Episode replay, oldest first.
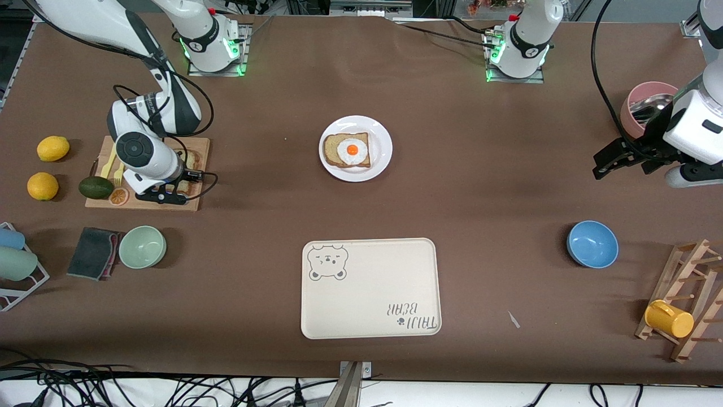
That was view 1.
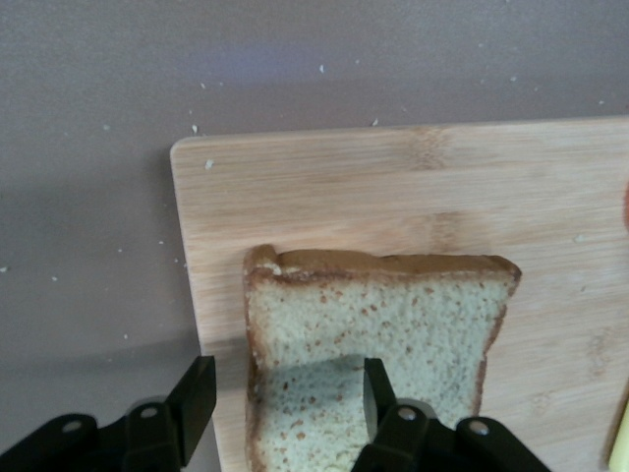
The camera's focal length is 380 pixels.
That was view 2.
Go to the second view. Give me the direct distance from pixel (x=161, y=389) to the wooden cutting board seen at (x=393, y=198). The direct distance between pixel (x=161, y=389) and the wooden cutting board seen at (x=393, y=198) works out to 138 millimeters.
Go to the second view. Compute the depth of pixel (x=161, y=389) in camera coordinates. From the look of it, pixel (x=161, y=389) is 177 millimeters from the camera.
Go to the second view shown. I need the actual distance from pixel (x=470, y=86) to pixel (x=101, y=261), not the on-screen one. A string stretched from pixel (x=470, y=86) to pixel (x=101, y=261) would measure 172 millimeters.
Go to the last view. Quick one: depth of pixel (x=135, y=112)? The camera depth at pixel (x=135, y=112) is 140 millimeters.
